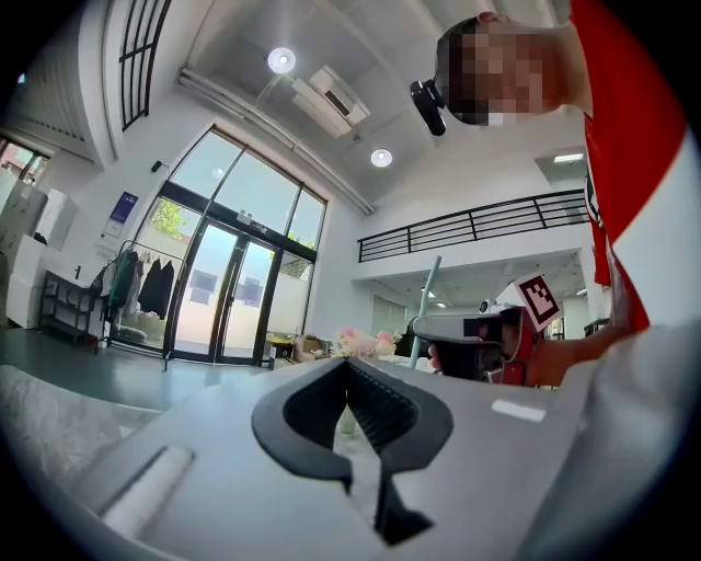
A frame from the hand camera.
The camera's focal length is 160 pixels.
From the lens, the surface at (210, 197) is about 232.4 centimeters away.
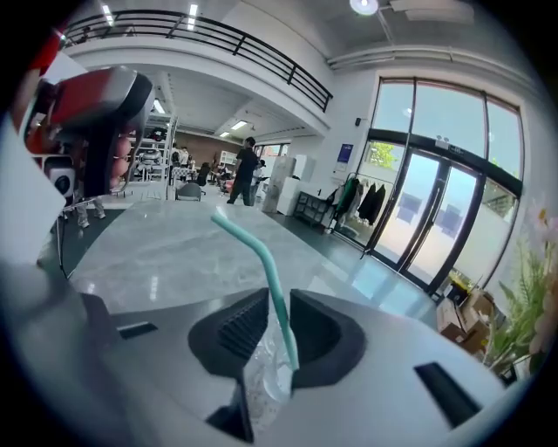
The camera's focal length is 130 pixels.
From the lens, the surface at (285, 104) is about 215.6 centimeters away.
